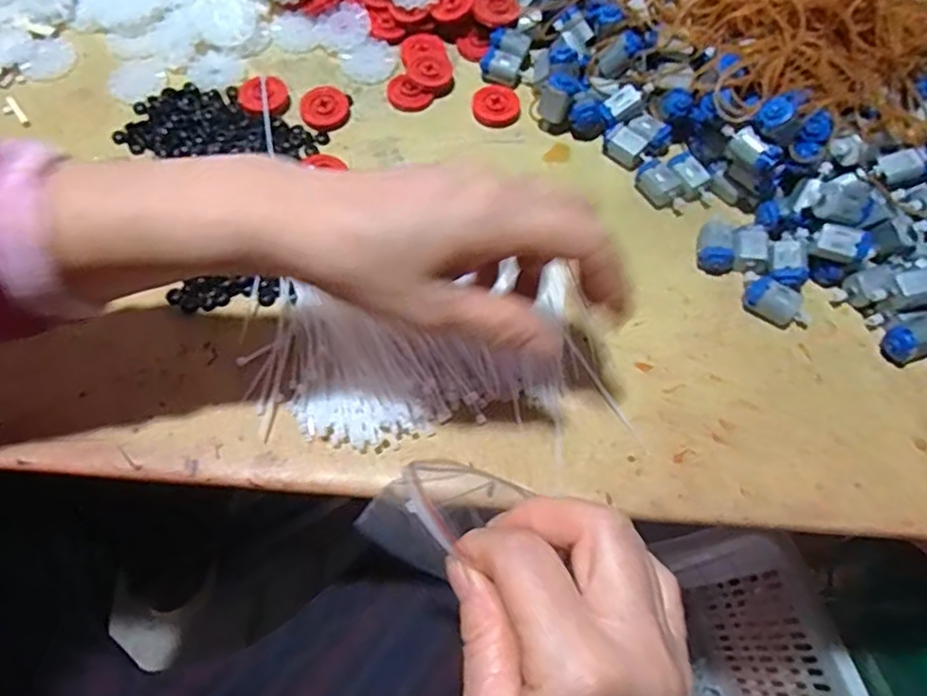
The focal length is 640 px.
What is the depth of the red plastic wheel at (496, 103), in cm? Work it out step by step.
Edge pixels: (471, 106), (521, 107)
True size ≈ 3.5 cm
Size in the image = √((521 - 471)² + (107 - 106)²) = 50 px
Depth = focal length · true size / size in the image = 640 · 3.5 / 50 = 44.8 cm
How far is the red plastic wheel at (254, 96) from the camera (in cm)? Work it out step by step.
Edge pixels: (236, 95), (289, 95)
True size ≈ 3.7 cm
Size in the image = 289 - 236 = 53 px
Depth = focal length · true size / size in the image = 640 · 3.7 / 53 = 44.7 cm
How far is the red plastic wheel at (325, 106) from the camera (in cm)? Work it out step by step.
Edge pixels: (298, 108), (350, 108)
True size ≈ 3.6 cm
Size in the image = 350 - 298 = 52 px
Depth = focal length · true size / size in the image = 640 · 3.6 / 52 = 44.3 cm
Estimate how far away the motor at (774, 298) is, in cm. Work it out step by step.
Edge pixels: (744, 287), (807, 321)
True size ≈ 4.1 cm
Size in the image = √((807 - 744)² + (321 - 287)²) = 72 px
Depth = focal length · true size / size in the image = 640 · 4.1 / 72 = 36.4 cm
